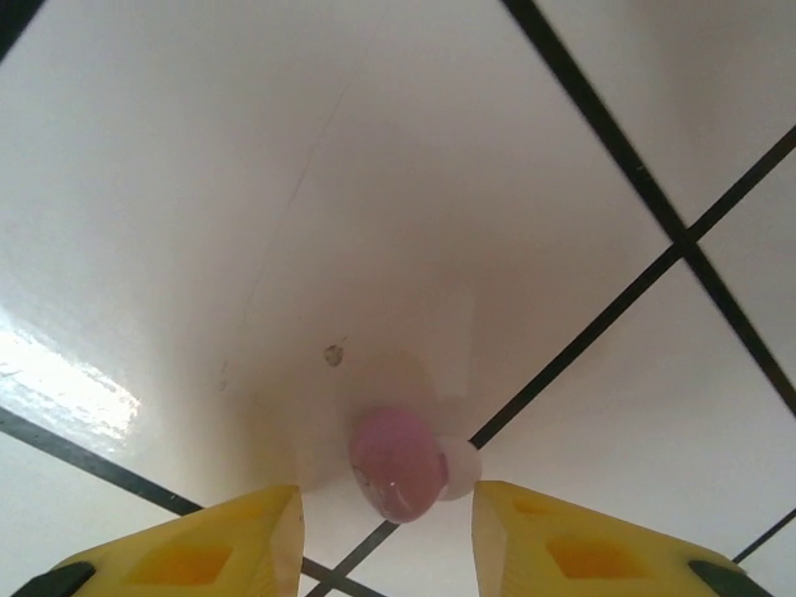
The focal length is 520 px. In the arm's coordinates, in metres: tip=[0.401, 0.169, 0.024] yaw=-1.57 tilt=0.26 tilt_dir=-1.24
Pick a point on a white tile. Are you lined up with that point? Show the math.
White tile: pixel (695, 77)
Where the gripper would land: (388, 510)
Offset right in the picture ≈ 0.055 m
Offset up in the picture ≈ 0.071 m
Picture right, in the arm's axes = (cos(yaw), sin(yaw)) = (cos(-1.57), sin(-1.57)) = (0.001, -1.000)
Picture up, in the arm's axes = (-sin(yaw), cos(yaw)) = (1.000, 0.001)
Move = offset right × picture right + offset up × picture up = 0.055 × (0.001, -1.000) + 0.071 × (1.000, 0.001) = (0.071, -0.055) m
New position = tip + move = (0.401, 0.169) + (0.071, -0.055) = (0.472, 0.114) m
Distance to move = √(0.071² + (-0.055)²) = 0.090 m
Lined up (within 0.02 m)? 0.090 ≥ 0.02, so no
